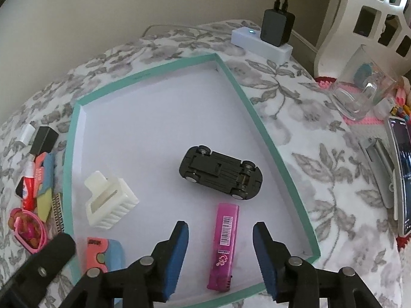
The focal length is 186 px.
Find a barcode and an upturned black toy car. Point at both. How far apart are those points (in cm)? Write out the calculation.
Barcode: pixel (225, 242), depth ≈ 15.2 cm
Upturned black toy car: pixel (220, 171), depth ≈ 16.2 cm
Gap in the image plane ≈ 6.1 cm
Depth gap = 16.2 − 15.2 = 1.0 cm
Total distance = √(gap in the image plane² + depth gap²) = √(6.1² + 1.0²) = 6.2 cm
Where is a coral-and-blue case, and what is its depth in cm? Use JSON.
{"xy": [103, 251], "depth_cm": 13.7}
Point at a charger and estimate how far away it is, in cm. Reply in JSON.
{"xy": [276, 27], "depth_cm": 21.5}
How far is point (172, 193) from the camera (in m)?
0.18
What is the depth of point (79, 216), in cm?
16.8
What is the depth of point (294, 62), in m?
0.28
